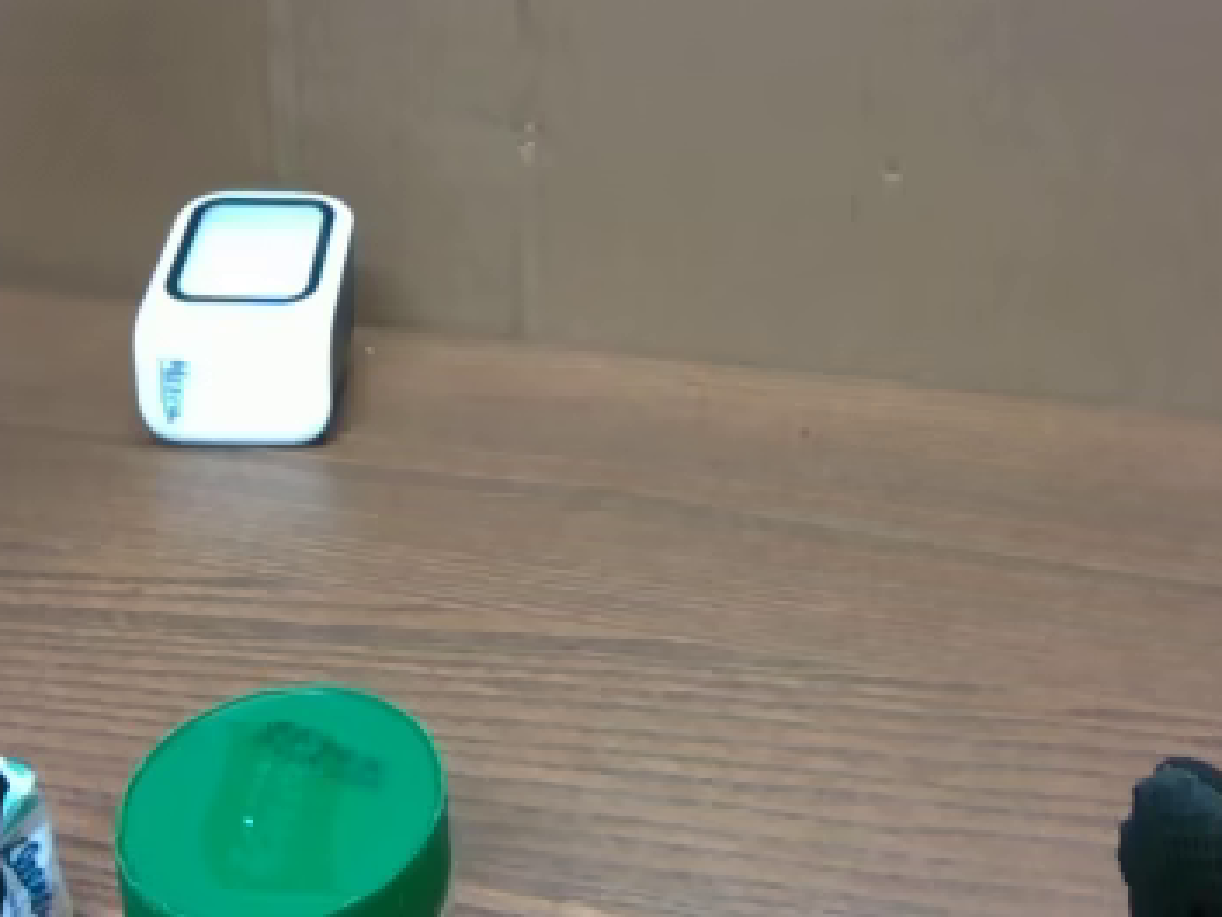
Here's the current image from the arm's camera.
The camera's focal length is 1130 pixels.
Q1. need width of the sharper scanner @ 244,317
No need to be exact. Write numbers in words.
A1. ninety-five millimetres

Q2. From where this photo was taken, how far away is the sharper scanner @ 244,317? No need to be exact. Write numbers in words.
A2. five hundred twelve millimetres

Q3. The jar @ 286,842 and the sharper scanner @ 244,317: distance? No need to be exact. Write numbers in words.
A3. three hundred thirty-eight millimetres

